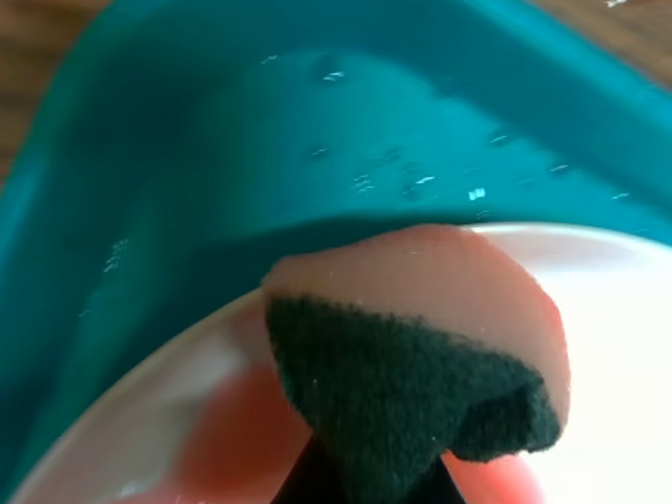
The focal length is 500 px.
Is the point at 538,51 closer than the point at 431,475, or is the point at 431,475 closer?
the point at 431,475

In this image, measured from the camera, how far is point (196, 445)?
3.97 inches

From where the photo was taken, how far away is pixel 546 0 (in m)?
0.100

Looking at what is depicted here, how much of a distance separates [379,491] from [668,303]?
0.081 meters

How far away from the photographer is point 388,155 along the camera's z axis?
9.7cm

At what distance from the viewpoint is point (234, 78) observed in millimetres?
93

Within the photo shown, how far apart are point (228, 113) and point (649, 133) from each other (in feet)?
0.273

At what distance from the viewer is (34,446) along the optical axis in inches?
3.85

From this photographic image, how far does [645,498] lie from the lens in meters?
0.111

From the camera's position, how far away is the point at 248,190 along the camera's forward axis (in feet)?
0.316

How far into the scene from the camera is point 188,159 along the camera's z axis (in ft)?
0.310

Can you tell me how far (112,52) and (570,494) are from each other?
13.2 centimetres

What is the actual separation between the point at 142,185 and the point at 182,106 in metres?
0.016

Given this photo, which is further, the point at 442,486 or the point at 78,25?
the point at 78,25

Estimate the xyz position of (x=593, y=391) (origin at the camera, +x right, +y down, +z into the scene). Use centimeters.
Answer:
(5.8, 3.1, 10.7)

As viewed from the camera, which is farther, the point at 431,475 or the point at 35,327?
the point at 35,327

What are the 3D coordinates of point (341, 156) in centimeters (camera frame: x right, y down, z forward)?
(0.1, -1.8, 9.6)

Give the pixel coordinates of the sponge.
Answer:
(403, 384)
